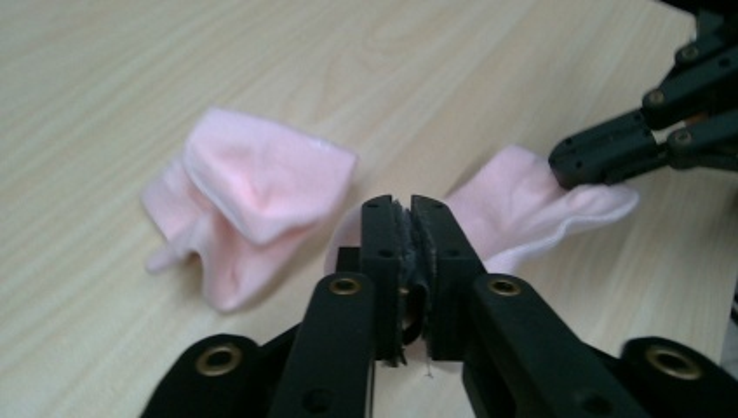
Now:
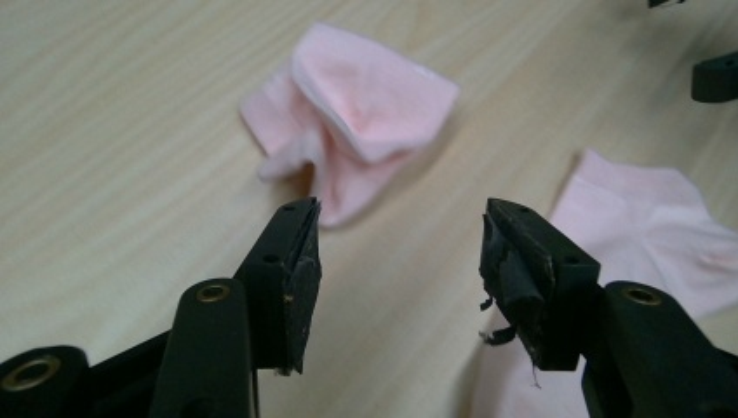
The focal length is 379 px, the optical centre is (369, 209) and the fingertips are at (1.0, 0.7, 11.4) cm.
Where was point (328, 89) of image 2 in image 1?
[226, 171]
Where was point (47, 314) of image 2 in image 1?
out of view
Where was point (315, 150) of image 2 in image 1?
[202, 238]
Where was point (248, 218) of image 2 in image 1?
[145, 311]
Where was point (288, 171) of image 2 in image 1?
[175, 262]
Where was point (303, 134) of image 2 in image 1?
[196, 221]
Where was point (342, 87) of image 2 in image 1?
[239, 168]
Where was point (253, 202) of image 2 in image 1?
[152, 293]
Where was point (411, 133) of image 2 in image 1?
[309, 207]
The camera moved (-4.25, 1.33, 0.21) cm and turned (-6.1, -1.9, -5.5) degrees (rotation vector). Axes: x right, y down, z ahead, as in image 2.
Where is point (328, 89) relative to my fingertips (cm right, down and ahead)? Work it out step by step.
In image 1: (226, 171)
Lens distortion: small
With the camera's turn undone = (226, 171) rotated by (6.1, 1.9, 5.5) degrees = (244, 117)
Disparity in x = 244 - 328 = -84 px
Pixels from centre = 244 - 369 = -125 px
Depth = (focal length * move right - pixels from centre * move ahead) / disparity = (379 * (-4.25) - (-125) * 0.21) / (-84) = (-1610.75 - (-26.25)) / (-84) = -1584.5 / (-84) = 18.9 cm
Right of the camera = (x - centre x) * depth / focal length = (328 - 369) * 18.9 / 379 = -2.0 cm
Down from the camera = (y - centre y) * depth / focal length = (89 - 209) * 18.9 / 379 = -6.0 cm
Offset = (right, down, depth) - fingertips = (-2.0, -6.0, 18.9) - (1.0, 0.7, 11.4) = (-3.0, -6.7, 7.5) cm
Between the fingers? no
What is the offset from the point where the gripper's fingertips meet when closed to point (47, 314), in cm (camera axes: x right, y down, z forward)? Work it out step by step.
In image 1: out of view, so can't triangulate
Estimated depth ≈ 15.1 cm
Right of the camera = (x - centre x) * depth / focal length = (47 - 369) * 15.1 / 379 = -12.8 cm
Down from the camera = (y - centre y) * depth / focal length = (314 - 209) * 15.1 / 379 = 4.2 cm
Offset = (right, down, depth) - fingertips = (-12.8, 4.2, 15.1) - (1.0, 0.7, 11.4) = (-13.8, 3.5, 3.7) cm
Between the fingers? no
